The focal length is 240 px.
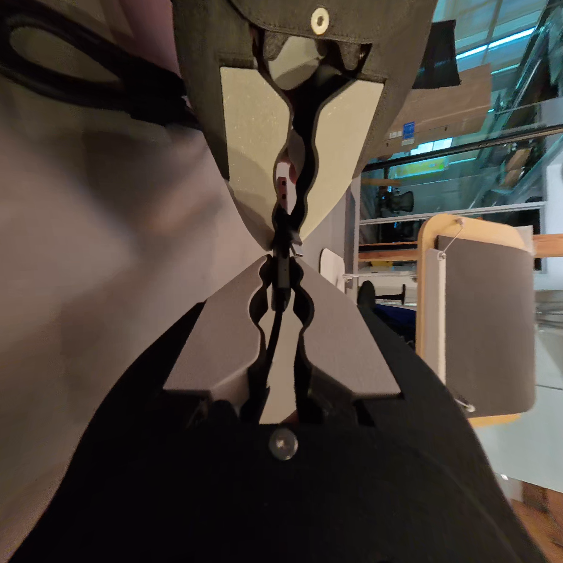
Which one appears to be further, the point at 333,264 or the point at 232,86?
the point at 333,264

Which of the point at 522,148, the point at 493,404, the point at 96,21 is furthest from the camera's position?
the point at 522,148

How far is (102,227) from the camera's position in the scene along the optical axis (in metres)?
0.118

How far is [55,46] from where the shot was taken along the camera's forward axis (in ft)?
0.331

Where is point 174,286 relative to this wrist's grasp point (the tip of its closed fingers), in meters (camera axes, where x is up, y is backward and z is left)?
(-0.018, -0.002, 0.070)

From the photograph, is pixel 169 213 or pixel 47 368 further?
pixel 169 213

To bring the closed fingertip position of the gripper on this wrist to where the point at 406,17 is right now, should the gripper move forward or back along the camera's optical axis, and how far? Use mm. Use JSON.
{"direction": "back", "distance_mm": 70}

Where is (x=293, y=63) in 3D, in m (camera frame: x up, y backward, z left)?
(0.092, -0.100, -0.005)

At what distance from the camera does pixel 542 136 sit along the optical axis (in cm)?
134.6

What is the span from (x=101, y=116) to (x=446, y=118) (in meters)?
4.098

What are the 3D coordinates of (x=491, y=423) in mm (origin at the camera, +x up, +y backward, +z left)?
(-234, -389, -347)

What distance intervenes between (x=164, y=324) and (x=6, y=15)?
14.1 centimetres

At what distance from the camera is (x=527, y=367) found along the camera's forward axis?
1.416ft

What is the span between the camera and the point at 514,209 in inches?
127.50

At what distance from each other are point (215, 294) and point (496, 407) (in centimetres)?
52.4

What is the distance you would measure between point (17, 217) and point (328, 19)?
0.134 meters

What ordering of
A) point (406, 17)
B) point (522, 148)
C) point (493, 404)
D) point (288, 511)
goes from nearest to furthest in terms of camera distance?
1. point (288, 511)
2. point (406, 17)
3. point (493, 404)
4. point (522, 148)

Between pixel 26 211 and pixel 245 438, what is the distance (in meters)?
0.120

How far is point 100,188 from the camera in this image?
11.6 cm

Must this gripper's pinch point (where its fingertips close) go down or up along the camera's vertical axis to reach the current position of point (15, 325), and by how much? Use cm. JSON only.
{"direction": "down", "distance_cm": 3.2}

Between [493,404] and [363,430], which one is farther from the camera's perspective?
[493,404]

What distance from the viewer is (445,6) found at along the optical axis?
13.083ft

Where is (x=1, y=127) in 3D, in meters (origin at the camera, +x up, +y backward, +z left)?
(0.057, -0.088, 0.104)

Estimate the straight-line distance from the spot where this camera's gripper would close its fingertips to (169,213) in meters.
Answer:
0.077

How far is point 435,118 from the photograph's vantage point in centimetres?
301.0

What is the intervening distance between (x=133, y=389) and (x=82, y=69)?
0.475 ft

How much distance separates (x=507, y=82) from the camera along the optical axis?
4599 millimetres
